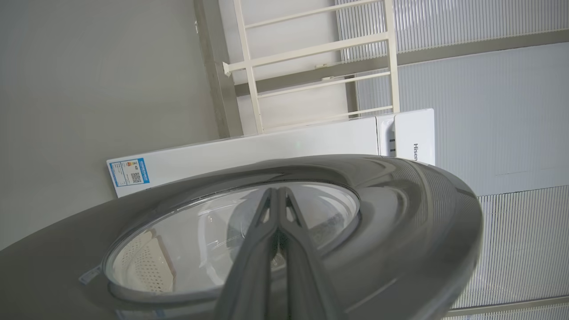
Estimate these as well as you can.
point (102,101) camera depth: 56.7 cm.
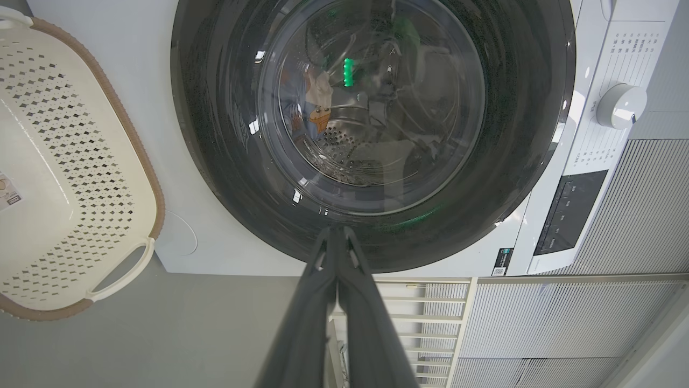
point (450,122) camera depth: 34.5 cm.
